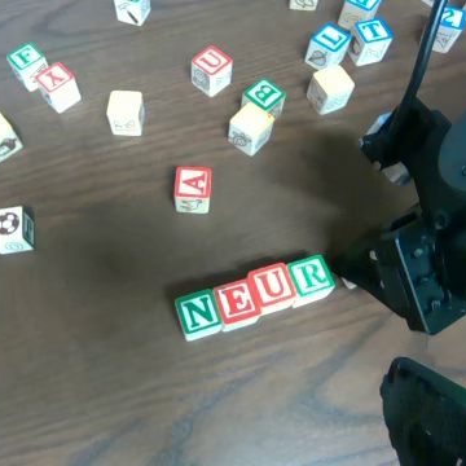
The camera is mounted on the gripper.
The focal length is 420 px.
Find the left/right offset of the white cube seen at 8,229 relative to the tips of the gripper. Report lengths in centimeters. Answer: Left by 13.7 cm
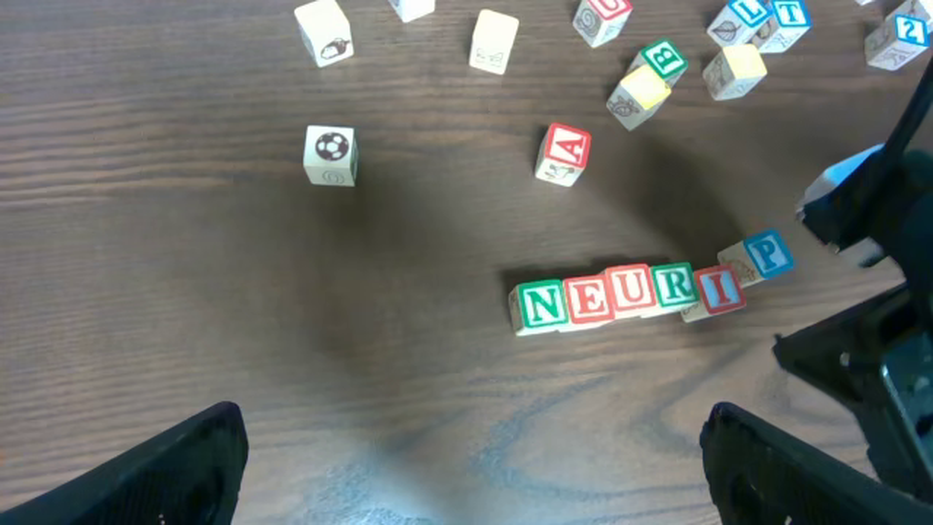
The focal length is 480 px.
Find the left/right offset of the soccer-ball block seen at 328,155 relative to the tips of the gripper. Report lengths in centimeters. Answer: Left by 9.2 cm
